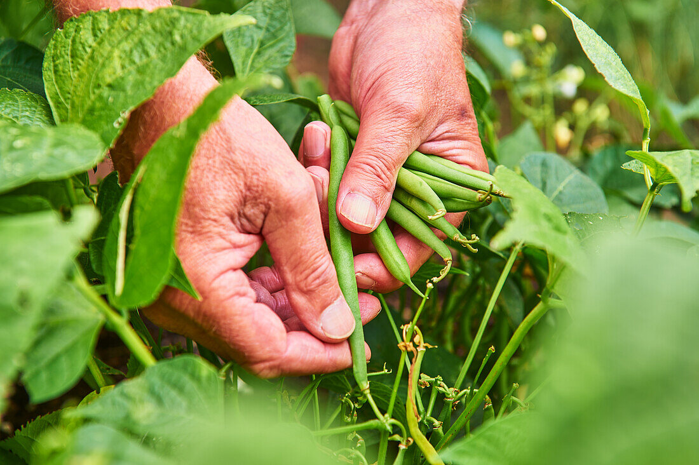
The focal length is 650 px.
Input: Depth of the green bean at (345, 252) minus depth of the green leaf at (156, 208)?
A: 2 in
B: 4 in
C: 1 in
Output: B: 4 in
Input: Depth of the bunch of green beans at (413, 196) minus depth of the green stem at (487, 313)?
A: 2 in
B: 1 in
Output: A: 2 in
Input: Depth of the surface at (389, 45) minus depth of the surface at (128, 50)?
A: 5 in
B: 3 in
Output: A: 5 in
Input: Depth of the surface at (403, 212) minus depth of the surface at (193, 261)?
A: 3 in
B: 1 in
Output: A: 3 in
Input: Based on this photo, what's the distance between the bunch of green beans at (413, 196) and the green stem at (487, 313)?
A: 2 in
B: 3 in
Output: B: 3 in
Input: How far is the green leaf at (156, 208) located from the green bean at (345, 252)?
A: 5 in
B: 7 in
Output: A: 5 in
